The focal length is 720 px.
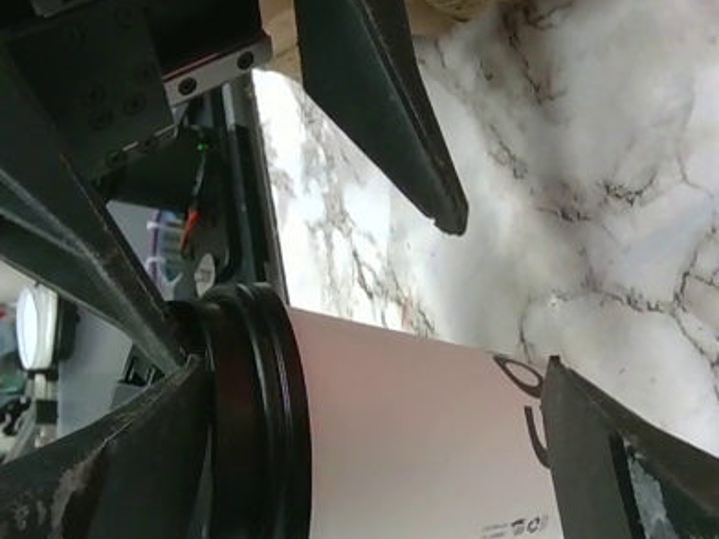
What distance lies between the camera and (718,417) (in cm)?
17.3

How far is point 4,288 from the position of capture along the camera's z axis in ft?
2.911

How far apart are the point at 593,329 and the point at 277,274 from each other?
21.8cm

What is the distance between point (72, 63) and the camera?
178mm

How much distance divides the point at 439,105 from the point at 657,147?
0.358 ft

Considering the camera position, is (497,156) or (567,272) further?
(497,156)

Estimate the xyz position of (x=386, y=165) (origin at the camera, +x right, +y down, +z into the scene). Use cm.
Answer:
(0.7, -2.8, 19.4)

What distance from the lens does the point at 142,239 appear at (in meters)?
0.578

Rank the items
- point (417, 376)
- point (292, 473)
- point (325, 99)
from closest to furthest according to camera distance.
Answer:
point (292, 473) → point (417, 376) → point (325, 99)

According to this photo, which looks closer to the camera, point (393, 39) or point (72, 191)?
point (72, 191)

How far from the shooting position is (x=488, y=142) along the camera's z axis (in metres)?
0.260

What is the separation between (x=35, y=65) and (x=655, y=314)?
16.9 cm

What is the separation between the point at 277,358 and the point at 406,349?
3.9 centimetres

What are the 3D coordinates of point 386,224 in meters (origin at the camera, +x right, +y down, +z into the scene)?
(0.012, -0.019, 0.311)

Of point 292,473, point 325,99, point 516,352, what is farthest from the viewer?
point 516,352

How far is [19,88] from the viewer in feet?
0.447

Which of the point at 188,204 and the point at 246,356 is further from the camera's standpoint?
the point at 188,204

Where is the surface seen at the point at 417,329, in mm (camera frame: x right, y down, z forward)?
(23, 23, 283)

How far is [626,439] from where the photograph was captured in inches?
3.70

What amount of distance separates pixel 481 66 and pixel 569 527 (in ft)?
0.643

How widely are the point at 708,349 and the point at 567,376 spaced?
74mm

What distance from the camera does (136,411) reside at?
112mm

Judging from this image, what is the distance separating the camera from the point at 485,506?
0.168 metres
